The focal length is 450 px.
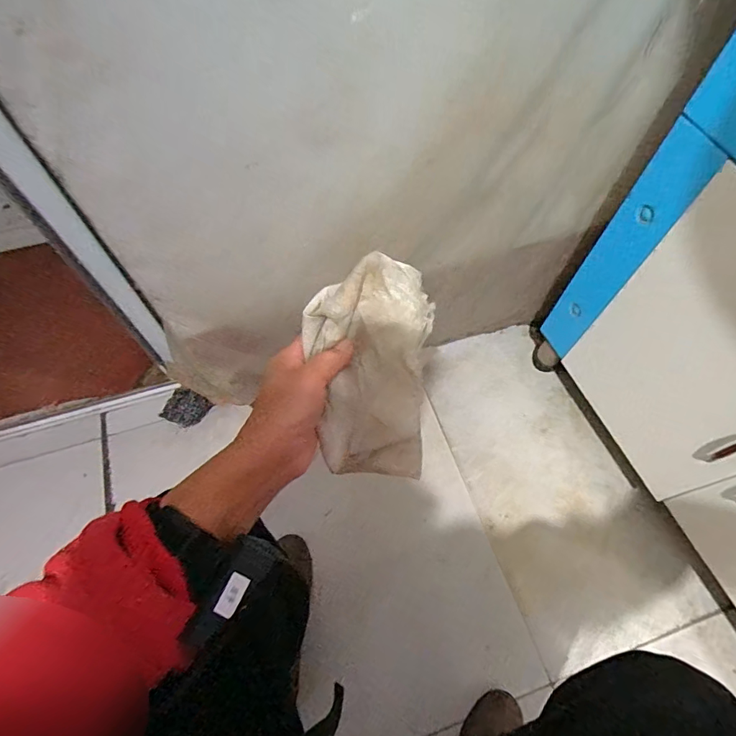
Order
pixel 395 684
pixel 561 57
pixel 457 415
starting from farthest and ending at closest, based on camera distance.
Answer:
pixel 457 415 > pixel 395 684 > pixel 561 57

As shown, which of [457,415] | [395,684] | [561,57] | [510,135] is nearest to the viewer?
[561,57]

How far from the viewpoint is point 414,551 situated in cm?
78.3

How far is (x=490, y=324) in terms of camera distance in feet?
3.138

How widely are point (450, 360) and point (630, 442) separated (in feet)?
1.172

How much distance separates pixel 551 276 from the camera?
0.857 metres

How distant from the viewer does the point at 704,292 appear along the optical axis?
0.532m

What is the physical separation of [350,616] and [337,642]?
0.042m

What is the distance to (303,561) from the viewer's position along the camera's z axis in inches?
28.94

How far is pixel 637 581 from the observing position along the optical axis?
74.8 cm

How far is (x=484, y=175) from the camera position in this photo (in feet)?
1.803

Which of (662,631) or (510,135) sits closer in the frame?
(510,135)

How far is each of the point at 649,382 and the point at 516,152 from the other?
0.385 m

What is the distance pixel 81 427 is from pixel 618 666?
0.876 metres

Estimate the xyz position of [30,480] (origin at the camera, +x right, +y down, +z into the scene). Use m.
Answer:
(-0.626, 0.209, 0.843)

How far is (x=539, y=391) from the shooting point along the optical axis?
917mm

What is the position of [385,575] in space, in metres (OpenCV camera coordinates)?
(0.030, 0.351, 0.770)

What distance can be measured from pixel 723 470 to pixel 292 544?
24.57 inches

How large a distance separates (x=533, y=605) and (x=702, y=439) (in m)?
0.362

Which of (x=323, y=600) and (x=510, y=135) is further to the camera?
(x=323, y=600)

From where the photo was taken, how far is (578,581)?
2.464ft

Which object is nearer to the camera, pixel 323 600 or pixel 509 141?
pixel 509 141

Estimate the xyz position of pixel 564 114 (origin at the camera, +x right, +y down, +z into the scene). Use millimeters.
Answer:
(228, -295, 528)
